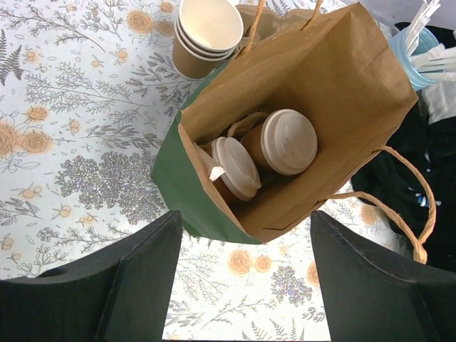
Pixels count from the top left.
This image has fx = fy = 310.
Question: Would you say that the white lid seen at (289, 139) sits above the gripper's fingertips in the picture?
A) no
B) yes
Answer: B) yes

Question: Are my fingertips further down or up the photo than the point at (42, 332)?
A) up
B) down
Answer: A) up

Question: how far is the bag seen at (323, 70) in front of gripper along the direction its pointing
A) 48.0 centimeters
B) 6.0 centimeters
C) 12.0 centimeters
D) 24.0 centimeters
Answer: D) 24.0 centimeters

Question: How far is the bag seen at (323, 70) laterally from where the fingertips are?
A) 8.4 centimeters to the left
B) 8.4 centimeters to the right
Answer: B) 8.4 centimeters to the right

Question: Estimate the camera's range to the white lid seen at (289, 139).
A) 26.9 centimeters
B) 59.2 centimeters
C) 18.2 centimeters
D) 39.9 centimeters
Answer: D) 39.9 centimeters

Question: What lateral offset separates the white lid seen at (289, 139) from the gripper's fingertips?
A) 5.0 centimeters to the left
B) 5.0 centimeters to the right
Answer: B) 5.0 centimeters to the right

